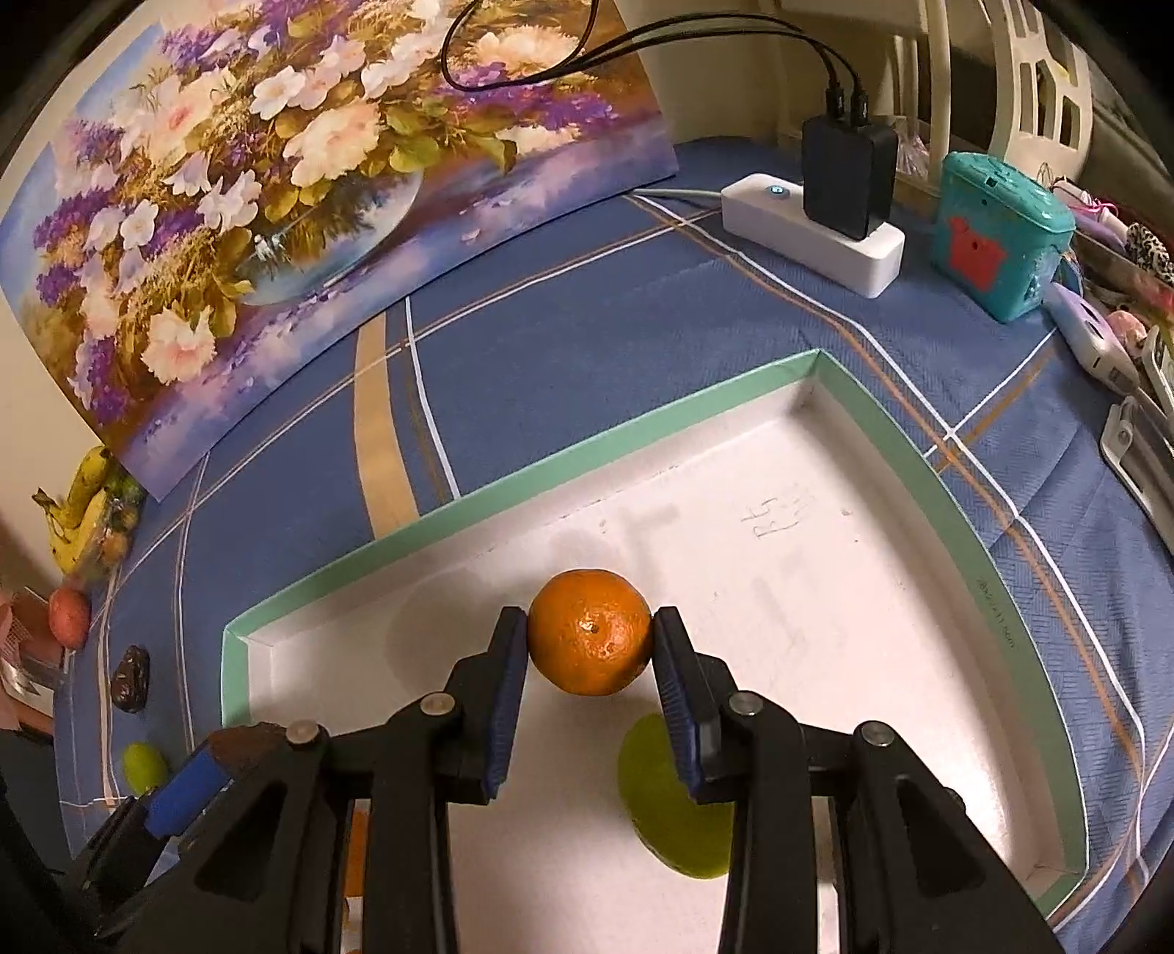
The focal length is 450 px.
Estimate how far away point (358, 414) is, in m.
0.232
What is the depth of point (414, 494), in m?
0.191
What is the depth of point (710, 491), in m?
0.159
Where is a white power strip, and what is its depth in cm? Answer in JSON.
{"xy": [811, 232], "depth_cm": 19.0}
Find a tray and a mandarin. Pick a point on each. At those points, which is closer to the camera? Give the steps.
Tray: at (514, 492), depth ≈ 15.5 cm
Mandarin: at (589, 633), depth ≈ 10.7 cm
Depths: 10.7 < 15.5
Closer: mandarin
